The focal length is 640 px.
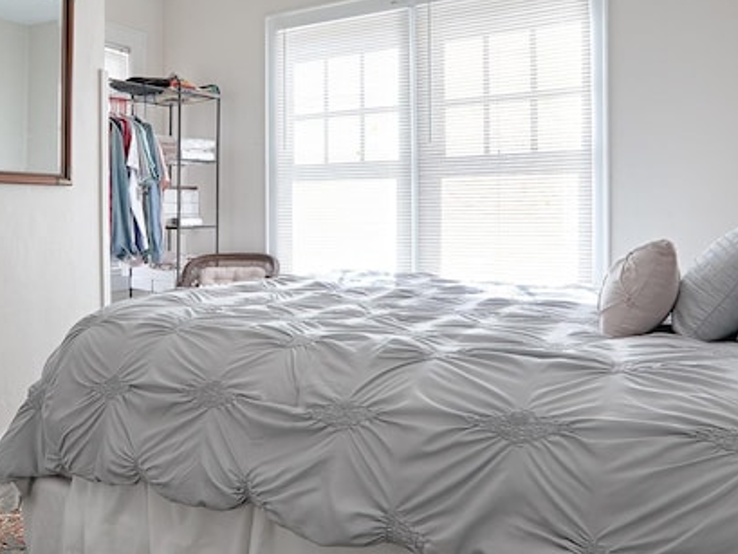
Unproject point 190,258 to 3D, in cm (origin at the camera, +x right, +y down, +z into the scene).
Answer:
(-114, -12, 402)

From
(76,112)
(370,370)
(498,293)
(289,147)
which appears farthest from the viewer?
(289,147)

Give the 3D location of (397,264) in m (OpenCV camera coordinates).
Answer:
(0.16, -0.08, 3.84)

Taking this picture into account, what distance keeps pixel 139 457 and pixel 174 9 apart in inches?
151

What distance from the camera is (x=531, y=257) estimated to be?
3470 millimetres

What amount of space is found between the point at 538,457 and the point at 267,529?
1.99ft

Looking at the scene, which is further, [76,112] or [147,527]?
[76,112]

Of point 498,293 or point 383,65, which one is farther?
point 383,65

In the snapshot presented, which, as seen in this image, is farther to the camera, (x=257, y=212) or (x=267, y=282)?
(x=257, y=212)

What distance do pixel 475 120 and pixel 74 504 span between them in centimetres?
275

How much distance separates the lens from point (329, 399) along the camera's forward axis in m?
1.32

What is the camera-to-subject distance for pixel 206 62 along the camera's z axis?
14.1ft

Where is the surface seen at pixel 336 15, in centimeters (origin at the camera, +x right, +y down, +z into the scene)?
(-20, -163, 386)

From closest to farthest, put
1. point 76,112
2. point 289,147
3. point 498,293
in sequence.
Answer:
1. point 498,293
2. point 76,112
3. point 289,147

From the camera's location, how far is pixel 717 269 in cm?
155

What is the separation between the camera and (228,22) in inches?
165

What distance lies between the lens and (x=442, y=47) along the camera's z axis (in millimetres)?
3604

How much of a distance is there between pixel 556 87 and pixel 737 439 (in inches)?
105

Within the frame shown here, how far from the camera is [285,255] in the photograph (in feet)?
13.8

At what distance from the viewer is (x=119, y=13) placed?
4119 mm

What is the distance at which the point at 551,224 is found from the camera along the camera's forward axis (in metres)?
3.43

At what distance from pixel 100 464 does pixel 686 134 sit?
9.39ft

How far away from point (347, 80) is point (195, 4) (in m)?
1.35
